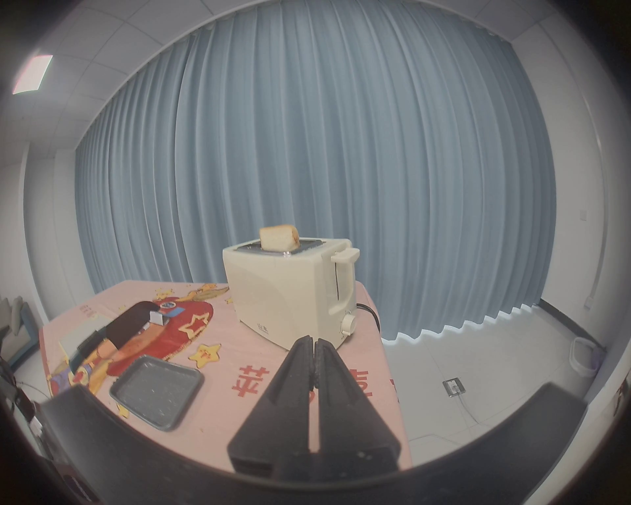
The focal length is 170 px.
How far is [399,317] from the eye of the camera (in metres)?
1.063

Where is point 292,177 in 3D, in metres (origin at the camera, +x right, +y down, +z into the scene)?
(-0.120, -0.386, 0.831)

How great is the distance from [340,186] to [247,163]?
0.537 meters

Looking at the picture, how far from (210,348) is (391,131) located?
1.027 meters

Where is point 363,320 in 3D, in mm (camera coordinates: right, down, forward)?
(91, 131, 308)

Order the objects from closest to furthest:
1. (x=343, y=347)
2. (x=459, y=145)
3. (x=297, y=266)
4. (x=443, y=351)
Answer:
(x=297, y=266) < (x=343, y=347) < (x=459, y=145) < (x=443, y=351)

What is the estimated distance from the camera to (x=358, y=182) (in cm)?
81.7

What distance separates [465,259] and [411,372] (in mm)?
801

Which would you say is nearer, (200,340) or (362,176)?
(200,340)

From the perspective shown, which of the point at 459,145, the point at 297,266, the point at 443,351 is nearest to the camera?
the point at 297,266

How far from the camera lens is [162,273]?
1144 millimetres

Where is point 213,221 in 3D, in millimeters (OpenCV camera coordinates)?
(-647, -196, 970)

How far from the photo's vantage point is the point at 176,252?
1056mm

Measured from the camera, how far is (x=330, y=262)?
215 millimetres

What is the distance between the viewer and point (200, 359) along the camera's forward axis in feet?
0.732

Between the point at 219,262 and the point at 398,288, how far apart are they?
1143 mm

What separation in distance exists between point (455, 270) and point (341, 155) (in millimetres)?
1011

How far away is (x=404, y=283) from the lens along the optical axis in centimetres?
99.2

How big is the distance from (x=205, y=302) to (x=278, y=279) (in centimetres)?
34.4

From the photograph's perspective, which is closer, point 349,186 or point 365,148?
point 365,148

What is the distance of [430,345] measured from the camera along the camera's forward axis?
1006 millimetres

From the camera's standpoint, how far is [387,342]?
112.9cm

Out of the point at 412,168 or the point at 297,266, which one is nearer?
the point at 297,266
